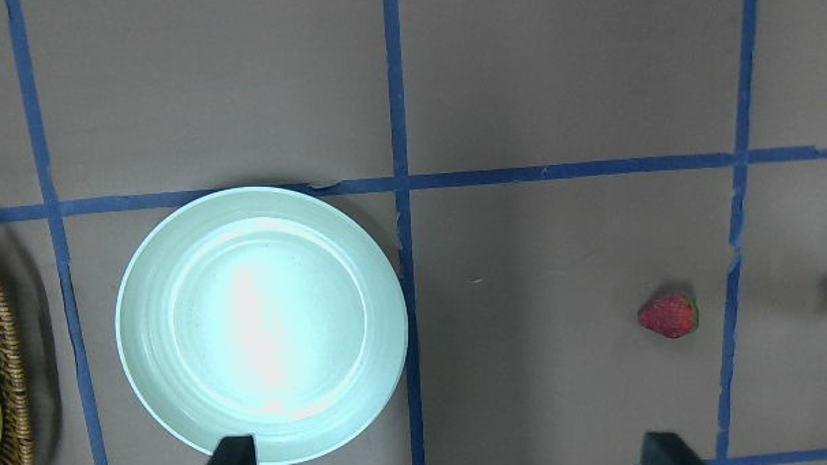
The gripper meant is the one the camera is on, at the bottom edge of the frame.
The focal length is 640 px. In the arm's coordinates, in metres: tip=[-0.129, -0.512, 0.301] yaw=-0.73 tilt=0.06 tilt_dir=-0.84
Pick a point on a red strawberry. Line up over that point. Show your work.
Red strawberry: pixel (670, 315)
Where the gripper would land: (400, 262)
Gap right in the picture ≈ 0.188 m
Gap up in the picture ≈ -0.039 m
Picture right, in the arm's axes = (cos(yaw), sin(yaw)) = (cos(-0.73), sin(-0.73)) = (0.745, -0.667)
Picture up, in the arm's axes = (-sin(yaw), cos(yaw)) = (0.667, 0.745)
Move = gap right × picture right + gap up × picture up = 0.188 × (0.745, -0.667) + (-0.039) × (0.667, 0.745) = (0.114, -0.154) m
Goal = tip + move = (-0.129, -0.512) + (0.114, -0.154) = (-0.015, -0.666) m
Length of the move = √(0.114² + (-0.154)²) = 0.192 m
Lined up to begin with (within 0.02 m)? 0.192 ≥ 0.02, so no
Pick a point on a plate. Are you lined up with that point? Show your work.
Plate: pixel (261, 326)
Where the gripper would land: (400, 262)
Gap right in the picture ≈ -0.099 m
Gap up in the picture ≈ -0.043 m
Picture right, in the arm's axes = (cos(yaw), sin(yaw)) = (cos(-0.73), sin(-0.73)) = (0.745, -0.667)
Picture up, in the arm's axes = (-sin(yaw), cos(yaw)) = (0.667, 0.745)
Move = gap right × picture right + gap up × picture up = -0.099 × (0.745, -0.667) + (-0.043) × (0.667, 0.745) = (-0.102, 0.034) m
Goal = tip + move = (-0.129, -0.512) + (-0.102, 0.034) = (-0.231, -0.478) m
Length of the move = √((-0.102)² + 0.034²) = 0.108 m
Lined up (within 0.02 m)? 0.108 ≥ 0.02, so no
